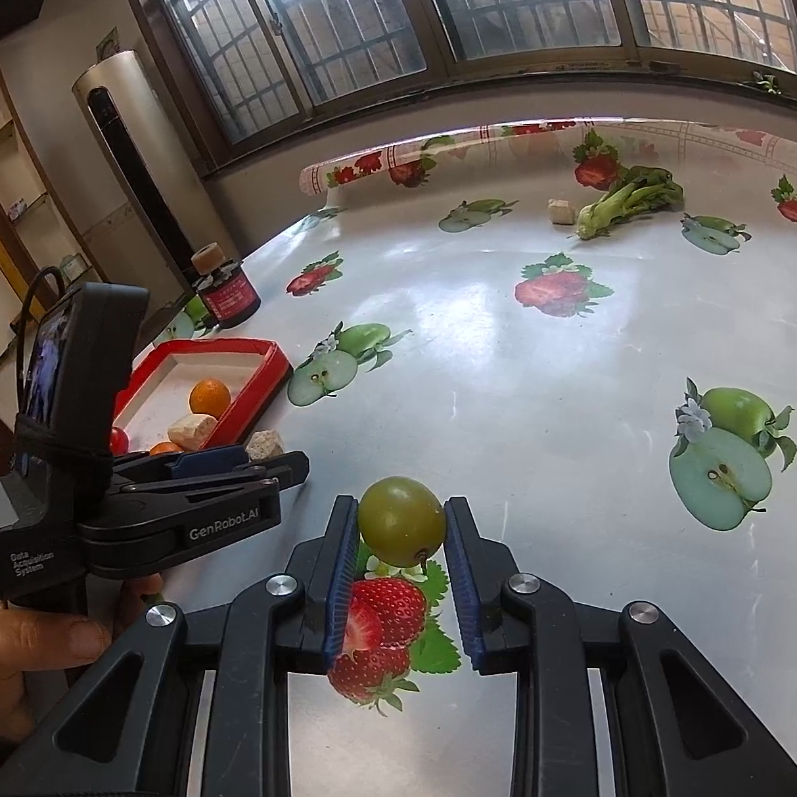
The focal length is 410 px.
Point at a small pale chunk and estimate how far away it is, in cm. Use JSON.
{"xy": [562, 211], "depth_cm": 33.9}
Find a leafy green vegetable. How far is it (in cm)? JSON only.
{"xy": [626, 204], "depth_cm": 30.9}
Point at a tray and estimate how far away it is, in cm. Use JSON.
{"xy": [261, 382], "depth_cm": 28.0}
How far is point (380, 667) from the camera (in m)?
0.15
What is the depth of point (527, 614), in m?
0.07
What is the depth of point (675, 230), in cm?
28.9
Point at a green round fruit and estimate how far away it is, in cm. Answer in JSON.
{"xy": [400, 520], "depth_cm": 10.5}
